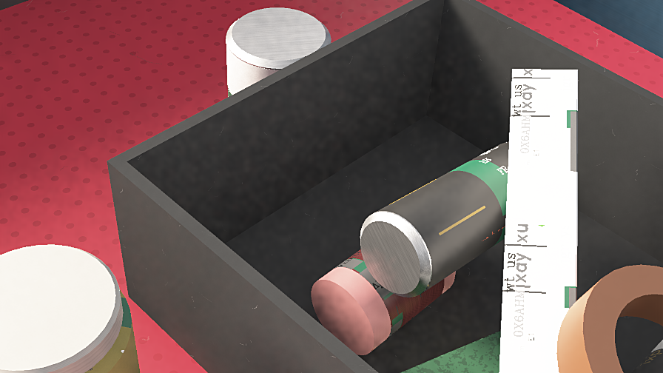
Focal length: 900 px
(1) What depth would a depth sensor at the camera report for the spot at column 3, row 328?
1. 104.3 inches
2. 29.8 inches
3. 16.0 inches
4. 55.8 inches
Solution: 3. 16.0 inches
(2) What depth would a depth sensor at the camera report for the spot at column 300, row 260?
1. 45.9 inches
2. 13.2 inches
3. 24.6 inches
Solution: 3. 24.6 inches
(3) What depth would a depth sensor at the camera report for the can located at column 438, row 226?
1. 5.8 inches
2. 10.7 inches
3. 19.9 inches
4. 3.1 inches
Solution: 3. 19.9 inches
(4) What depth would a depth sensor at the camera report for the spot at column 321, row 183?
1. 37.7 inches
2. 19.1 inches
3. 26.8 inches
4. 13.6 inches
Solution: 3. 26.8 inches
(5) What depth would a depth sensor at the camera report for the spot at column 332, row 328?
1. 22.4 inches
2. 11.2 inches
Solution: 1. 22.4 inches
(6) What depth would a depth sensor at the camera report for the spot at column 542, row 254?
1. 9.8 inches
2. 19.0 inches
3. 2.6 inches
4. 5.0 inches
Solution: 2. 19.0 inches
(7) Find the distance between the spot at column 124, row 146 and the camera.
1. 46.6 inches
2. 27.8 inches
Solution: 2. 27.8 inches
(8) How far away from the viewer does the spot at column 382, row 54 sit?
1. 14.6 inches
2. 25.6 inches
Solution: 2. 25.6 inches
